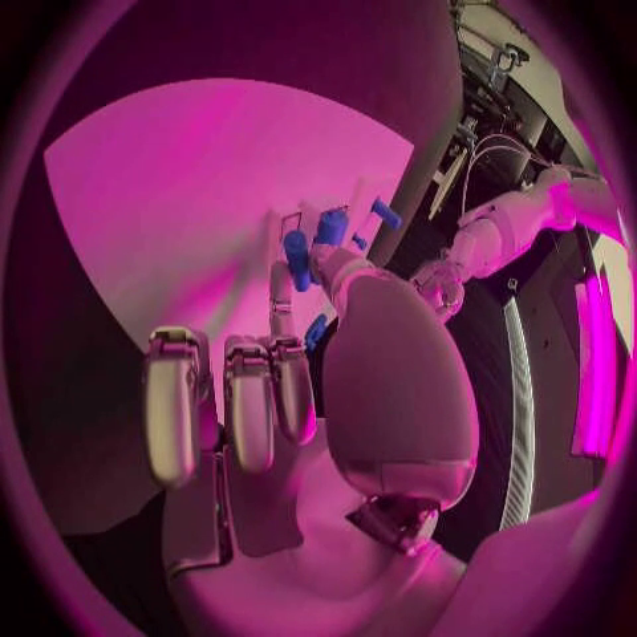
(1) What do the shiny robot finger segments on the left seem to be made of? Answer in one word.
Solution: Metal
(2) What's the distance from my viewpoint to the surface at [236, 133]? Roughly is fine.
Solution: 0.07 metres.
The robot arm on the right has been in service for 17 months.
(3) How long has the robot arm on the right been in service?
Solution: 17 months
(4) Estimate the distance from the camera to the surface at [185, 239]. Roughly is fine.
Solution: 0.08 metres.
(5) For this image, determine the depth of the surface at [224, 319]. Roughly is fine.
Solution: 0.15 metres.
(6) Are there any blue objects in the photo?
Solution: Yes, there are several blue objects.
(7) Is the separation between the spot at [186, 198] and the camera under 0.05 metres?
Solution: No.
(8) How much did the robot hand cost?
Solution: The photo can't tell me.
